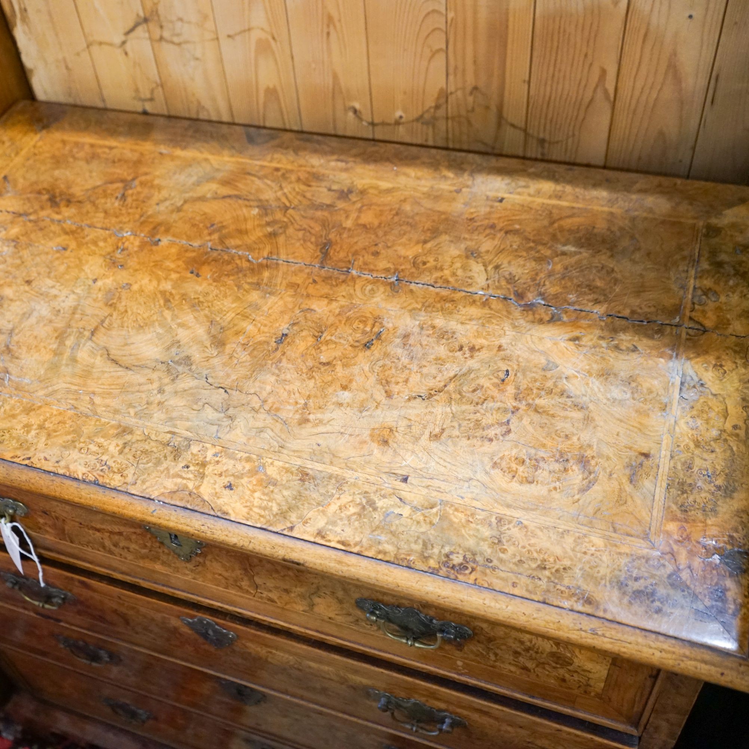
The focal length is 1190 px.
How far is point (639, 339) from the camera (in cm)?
104.2
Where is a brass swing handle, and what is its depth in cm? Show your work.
Location: (412, 624)
Endpoints: (357, 608), (467, 639)
Span in pixels = √((467 − 357)² + (639 − 608)²) = 114 px
Physical span ≈ 9.8 cm
Distance from the camera = focal length × physical span ÷ span in pixels = 1190 × 9.8 ÷ 114 = 102.3 cm
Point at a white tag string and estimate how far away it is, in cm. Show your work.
Location: (18, 549)
Endpoints: (2, 520), (44, 586)
Span in pixels = √((44 − 2)² + (586 − 520)²) = 78 px
Physical span ≈ 7.5 cm
Distance from the camera = focal length × physical span ÷ span in pixels = 1190 × 7.5 ÷ 78 = 114.4 cm
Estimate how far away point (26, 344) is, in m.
1.11
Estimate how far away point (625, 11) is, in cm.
109.4
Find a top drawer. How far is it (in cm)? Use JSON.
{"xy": [275, 594], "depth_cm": 107.6}
